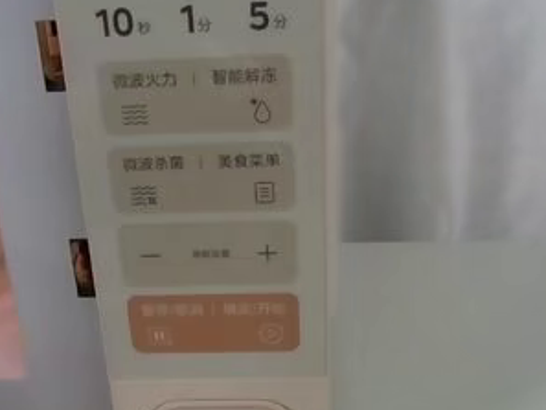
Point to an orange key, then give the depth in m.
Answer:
(216, 320), 0.249 m

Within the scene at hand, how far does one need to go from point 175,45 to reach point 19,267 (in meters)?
0.100

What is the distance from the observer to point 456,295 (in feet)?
1.458

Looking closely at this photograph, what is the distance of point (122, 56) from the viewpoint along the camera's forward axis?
0.713 feet

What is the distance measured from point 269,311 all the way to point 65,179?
0.267 feet

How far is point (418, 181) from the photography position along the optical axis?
596mm

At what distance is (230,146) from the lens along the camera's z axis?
0.227m

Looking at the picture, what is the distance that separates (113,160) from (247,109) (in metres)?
0.046

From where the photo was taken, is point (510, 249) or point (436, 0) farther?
point (436, 0)

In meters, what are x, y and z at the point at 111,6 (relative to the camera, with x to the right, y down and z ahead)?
(-0.047, -0.058, 0.212)

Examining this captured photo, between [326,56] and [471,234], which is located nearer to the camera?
[326,56]

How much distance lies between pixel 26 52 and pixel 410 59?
1.293ft

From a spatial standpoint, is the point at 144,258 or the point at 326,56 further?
the point at 144,258

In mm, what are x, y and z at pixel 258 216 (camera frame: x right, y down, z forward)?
(-5, 4, 235)

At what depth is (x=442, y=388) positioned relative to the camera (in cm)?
35.7

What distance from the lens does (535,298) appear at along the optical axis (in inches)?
17.22

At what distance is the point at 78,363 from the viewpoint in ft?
0.921

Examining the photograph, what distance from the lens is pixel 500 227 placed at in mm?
606
